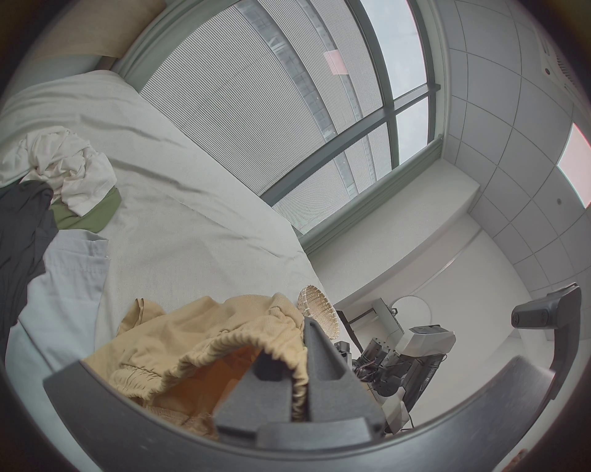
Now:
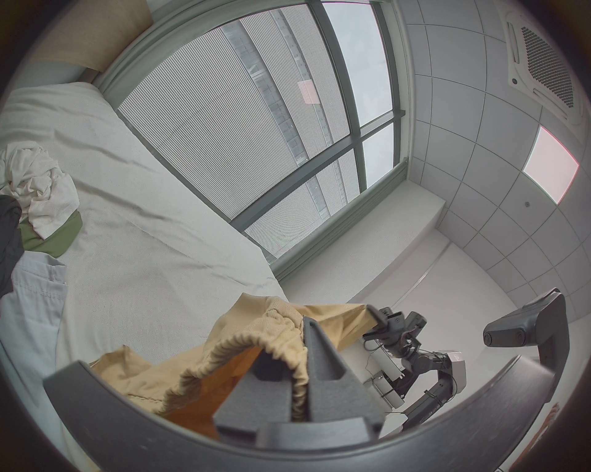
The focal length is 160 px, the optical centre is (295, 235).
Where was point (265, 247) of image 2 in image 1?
[292, 222]
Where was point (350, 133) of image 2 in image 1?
[383, 105]
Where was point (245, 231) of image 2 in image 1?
[274, 206]
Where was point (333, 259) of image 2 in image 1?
[361, 237]
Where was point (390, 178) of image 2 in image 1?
[423, 156]
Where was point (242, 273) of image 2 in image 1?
[274, 245]
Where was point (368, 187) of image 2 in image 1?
[400, 164]
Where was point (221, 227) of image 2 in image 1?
[253, 201]
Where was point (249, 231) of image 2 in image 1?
[277, 206]
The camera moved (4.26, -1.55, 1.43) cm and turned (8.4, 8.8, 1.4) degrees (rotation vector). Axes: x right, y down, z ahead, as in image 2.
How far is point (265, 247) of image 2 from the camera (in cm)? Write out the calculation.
Same point in image 1: (292, 222)
Lens distortion: small
With the camera's turn undone = (292, 222) rotated by (-8.4, -8.8, -1.4) degrees = (267, 246)
Shift in x = 267 − 265 = 2 px, too small to triangulate
Depth ≈ 183.5 cm
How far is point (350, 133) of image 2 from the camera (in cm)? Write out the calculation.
Same point in image 1: (383, 105)
Lens distortion: too large to triangulate
Depth ≈ 156.0 cm
